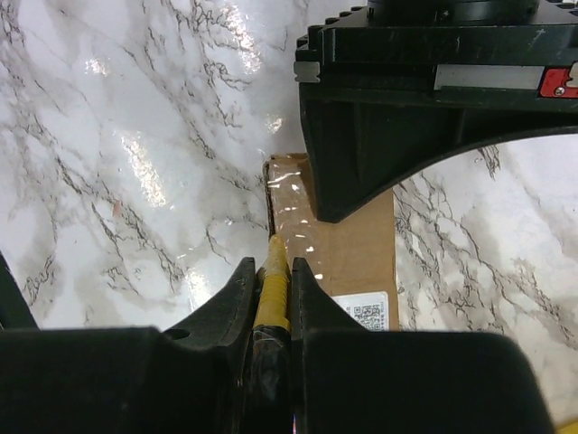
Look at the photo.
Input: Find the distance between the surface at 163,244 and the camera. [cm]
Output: The depth is 27.1 centimeters.
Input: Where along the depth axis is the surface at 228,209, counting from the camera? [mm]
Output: About 272 millimeters from the camera.
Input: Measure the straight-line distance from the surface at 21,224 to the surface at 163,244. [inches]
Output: approx 4.1 inches
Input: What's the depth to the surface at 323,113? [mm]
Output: 150 millimeters.
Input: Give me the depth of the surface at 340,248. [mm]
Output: Its depth is about 207 millimeters.
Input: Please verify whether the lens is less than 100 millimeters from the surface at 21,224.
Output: no
